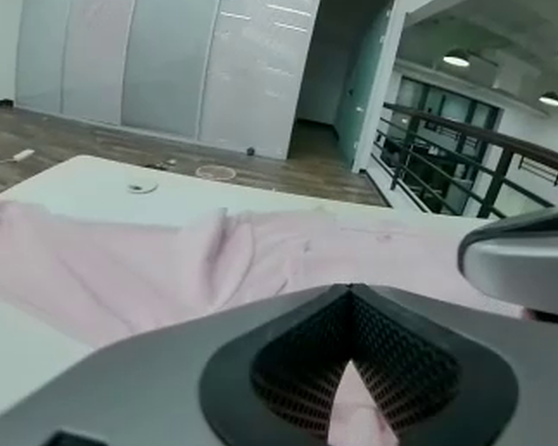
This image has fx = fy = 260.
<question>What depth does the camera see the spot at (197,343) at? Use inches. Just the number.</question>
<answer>2.9</answer>
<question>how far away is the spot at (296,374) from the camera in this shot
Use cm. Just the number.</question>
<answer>8.5</answer>
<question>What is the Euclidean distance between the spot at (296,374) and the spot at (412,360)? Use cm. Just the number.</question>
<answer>3.7</answer>
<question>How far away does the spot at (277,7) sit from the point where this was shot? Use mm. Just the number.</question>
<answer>2246</answer>
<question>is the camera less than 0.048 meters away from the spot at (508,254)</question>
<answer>no</answer>
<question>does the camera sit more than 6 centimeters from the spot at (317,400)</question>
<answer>yes</answer>
